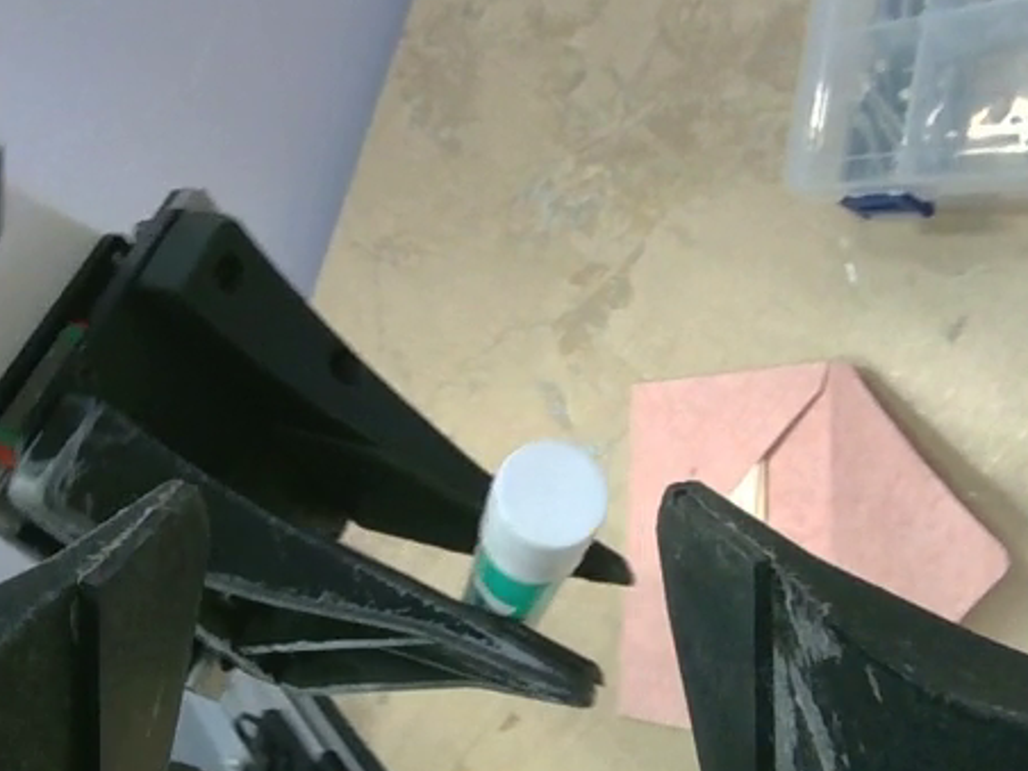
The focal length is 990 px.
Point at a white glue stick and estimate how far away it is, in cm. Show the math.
Location: (542, 517)
Opposite edges: (482, 512), (588, 547)
Size in pixels = sqrt((588 - 482)^2 + (547 - 512)^2) = 112 px
Actual size ≈ 1.9 cm
Distance = focal length * actual size / size in pixels = 990 * 1.9 / 112 = 16.8 cm
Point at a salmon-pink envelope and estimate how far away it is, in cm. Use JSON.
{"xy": [776, 433], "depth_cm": 43.7}
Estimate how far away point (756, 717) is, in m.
0.12
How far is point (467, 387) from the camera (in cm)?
61.0
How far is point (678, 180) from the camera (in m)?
0.50
